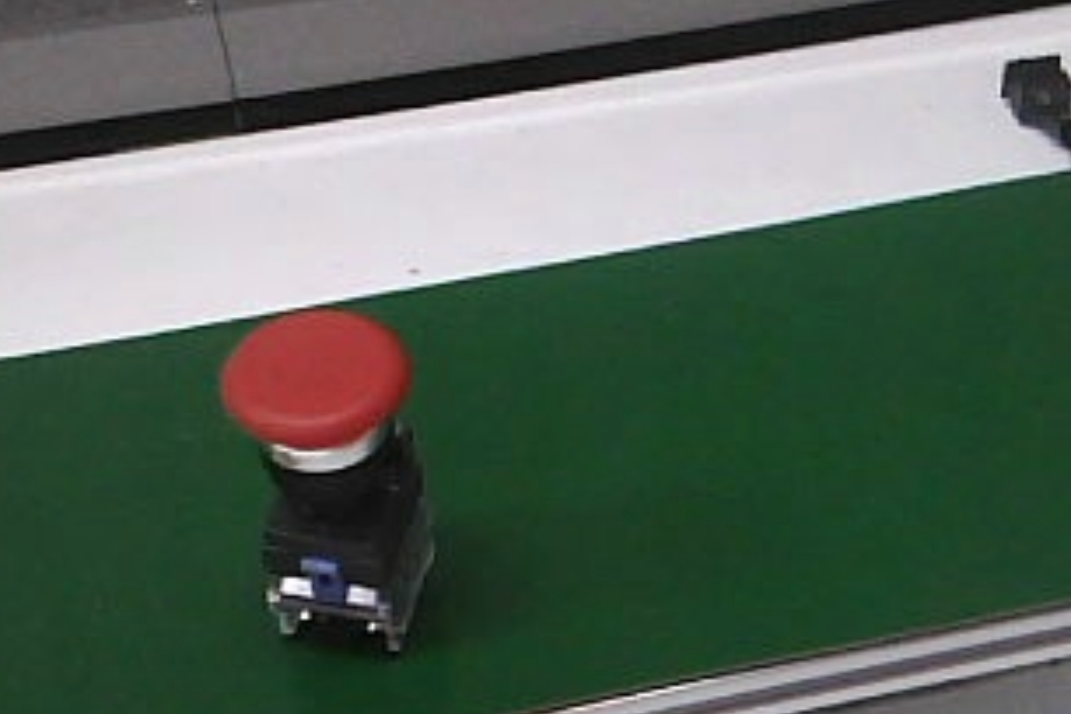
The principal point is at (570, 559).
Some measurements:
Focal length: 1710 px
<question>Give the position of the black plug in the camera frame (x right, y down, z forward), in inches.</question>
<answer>(6.6, -6.7, 24.5)</answer>
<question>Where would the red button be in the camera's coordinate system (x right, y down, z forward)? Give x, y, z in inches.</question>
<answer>(-2.0, -1.4, 13.5)</answer>
